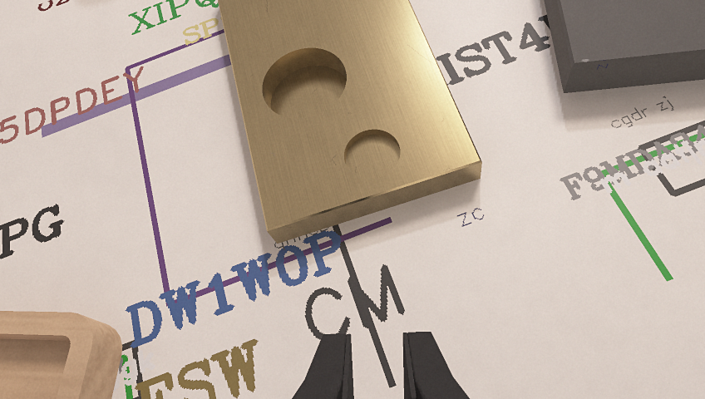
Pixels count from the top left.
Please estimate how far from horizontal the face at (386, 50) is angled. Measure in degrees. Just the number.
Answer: 0
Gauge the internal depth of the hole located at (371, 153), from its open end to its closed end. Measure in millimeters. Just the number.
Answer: 3
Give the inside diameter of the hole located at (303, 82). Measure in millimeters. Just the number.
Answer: 29
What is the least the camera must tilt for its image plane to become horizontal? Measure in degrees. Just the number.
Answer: 27
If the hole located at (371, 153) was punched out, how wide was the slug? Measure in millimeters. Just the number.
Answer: 17
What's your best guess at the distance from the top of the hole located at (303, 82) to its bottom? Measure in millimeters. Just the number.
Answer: 10
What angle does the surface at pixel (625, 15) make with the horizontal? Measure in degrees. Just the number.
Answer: 0
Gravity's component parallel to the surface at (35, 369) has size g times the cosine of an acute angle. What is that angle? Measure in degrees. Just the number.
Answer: 90
